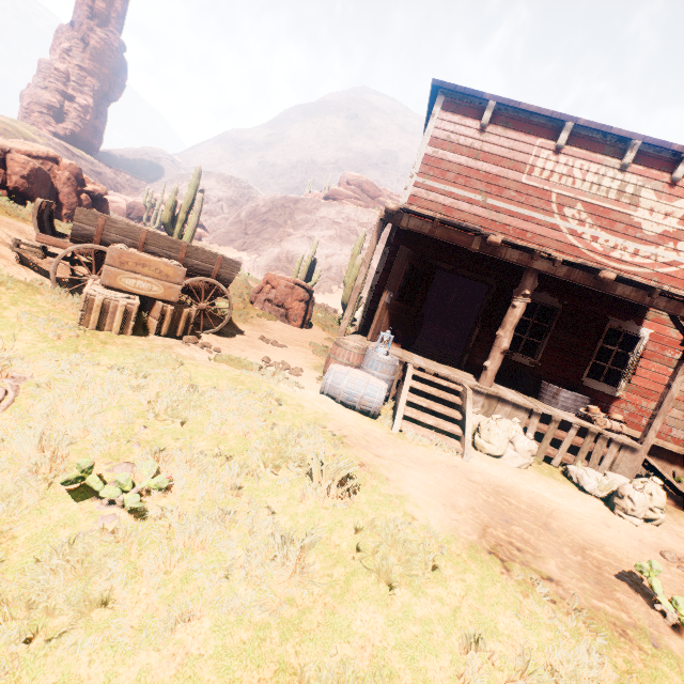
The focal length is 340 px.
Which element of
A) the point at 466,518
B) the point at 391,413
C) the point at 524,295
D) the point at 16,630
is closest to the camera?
the point at 16,630

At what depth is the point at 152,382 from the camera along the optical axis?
418 cm

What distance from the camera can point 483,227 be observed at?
8297 mm

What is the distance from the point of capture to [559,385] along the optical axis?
8367mm

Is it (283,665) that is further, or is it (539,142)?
(539,142)

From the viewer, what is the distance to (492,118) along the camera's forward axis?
26.5ft

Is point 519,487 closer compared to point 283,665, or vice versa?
point 283,665

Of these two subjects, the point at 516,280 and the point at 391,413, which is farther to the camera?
the point at 516,280

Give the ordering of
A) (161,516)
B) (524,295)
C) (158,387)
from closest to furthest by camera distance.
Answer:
(161,516)
(158,387)
(524,295)

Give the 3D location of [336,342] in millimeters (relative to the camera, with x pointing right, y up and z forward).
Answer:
(-108, -10, 6305)

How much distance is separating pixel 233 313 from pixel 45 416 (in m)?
6.37

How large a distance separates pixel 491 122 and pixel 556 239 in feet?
10.4

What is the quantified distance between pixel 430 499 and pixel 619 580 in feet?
6.96

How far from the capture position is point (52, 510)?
2.64 meters

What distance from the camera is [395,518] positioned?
3273 mm

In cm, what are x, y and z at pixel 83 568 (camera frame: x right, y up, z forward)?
(-172, -151, 228)

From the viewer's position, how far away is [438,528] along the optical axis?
342 centimetres

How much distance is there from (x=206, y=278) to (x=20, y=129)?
2157 inches

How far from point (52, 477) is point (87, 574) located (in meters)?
0.99

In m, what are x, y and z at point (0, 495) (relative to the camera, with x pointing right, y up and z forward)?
(-2.52, -1.13, 2.52)

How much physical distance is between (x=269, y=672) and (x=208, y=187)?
71444mm

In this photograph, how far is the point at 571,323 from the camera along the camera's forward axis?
26.9ft

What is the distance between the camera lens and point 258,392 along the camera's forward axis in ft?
15.3
